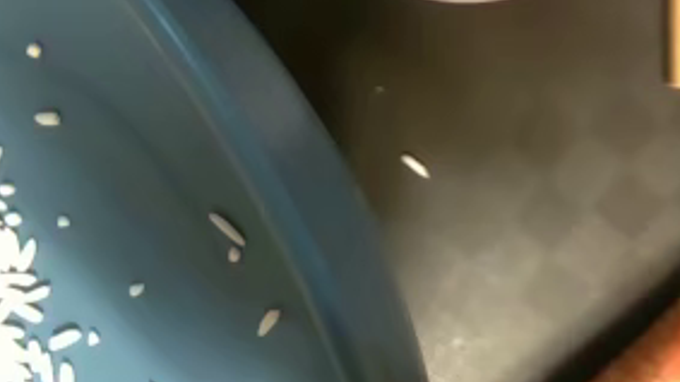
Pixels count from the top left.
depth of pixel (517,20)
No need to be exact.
16cm.

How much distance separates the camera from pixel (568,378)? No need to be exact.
17cm.

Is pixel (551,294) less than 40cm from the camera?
Yes.

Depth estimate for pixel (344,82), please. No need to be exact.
17cm.

